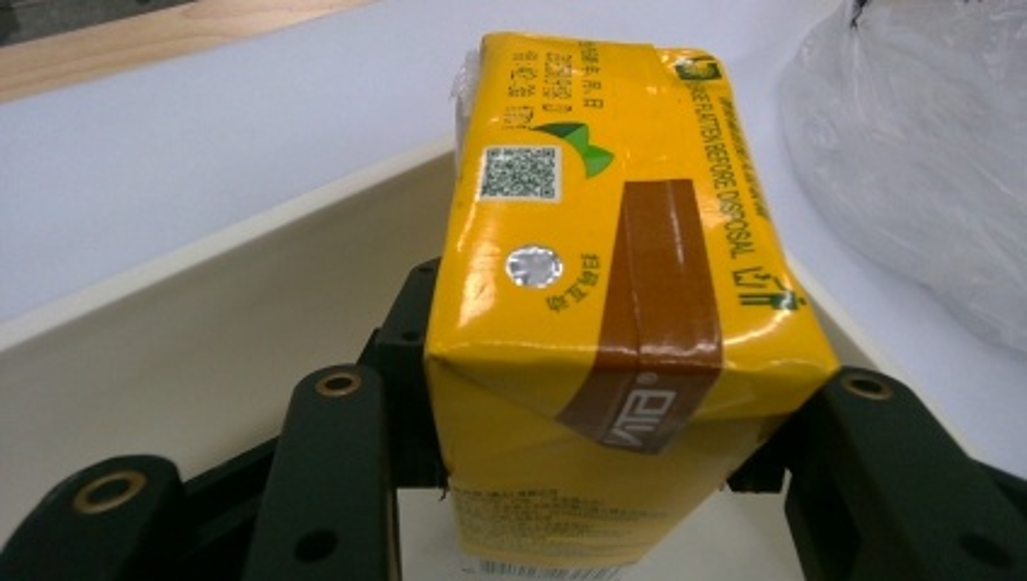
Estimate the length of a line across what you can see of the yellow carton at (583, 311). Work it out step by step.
Physical size: about 4.6 cm
Edges: (434, 298), (820, 332)
Size in the image = sqrt((820 - 434)^2 + (332 - 298)^2) = 387 px
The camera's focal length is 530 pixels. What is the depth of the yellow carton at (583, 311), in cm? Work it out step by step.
Depth = focal length * physical size / size in the image = 530 * 4.6 / 387 = 6.3 cm
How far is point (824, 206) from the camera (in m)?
0.22
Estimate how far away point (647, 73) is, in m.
0.09
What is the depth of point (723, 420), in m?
0.07
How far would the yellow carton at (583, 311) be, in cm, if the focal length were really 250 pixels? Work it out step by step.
Depth = focal length * physical size / size in the image = 250 * 4.6 / 387 = 3.0 cm
